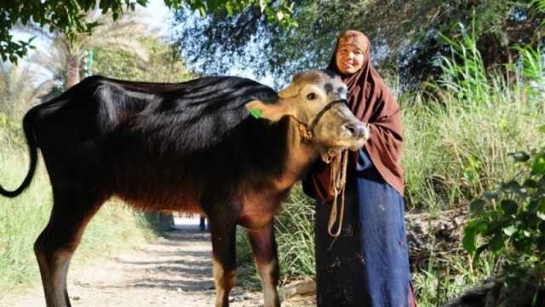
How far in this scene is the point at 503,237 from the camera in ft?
8.86

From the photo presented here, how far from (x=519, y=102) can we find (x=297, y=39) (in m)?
5.42

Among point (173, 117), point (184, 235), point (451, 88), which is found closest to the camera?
point (173, 117)

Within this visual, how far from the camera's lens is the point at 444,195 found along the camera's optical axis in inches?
240

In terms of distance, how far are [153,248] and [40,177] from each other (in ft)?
11.1

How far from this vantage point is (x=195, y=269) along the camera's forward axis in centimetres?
996

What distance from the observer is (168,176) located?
4.29 meters

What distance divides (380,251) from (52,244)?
2.16m

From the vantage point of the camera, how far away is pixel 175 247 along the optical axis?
13.6 m

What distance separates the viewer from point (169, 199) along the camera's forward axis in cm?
436

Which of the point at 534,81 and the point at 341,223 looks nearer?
the point at 341,223

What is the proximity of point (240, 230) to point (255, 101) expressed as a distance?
4.56m

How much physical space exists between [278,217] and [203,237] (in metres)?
9.16

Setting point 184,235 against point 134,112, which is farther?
point 184,235

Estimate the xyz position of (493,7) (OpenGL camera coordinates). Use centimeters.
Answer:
(288, 190, -898)

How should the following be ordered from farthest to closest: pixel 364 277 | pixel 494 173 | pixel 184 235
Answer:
pixel 184 235 > pixel 494 173 > pixel 364 277

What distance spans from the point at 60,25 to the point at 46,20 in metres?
0.14

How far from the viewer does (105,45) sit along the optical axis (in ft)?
67.8

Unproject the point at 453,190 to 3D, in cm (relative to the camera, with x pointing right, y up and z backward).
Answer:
(151, -31, -576)

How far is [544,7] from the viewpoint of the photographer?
536 cm

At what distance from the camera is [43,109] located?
4.75 metres

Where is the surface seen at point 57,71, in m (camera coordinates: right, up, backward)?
(-7.51, 2.87, -24.06)

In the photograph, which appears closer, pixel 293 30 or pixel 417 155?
pixel 417 155
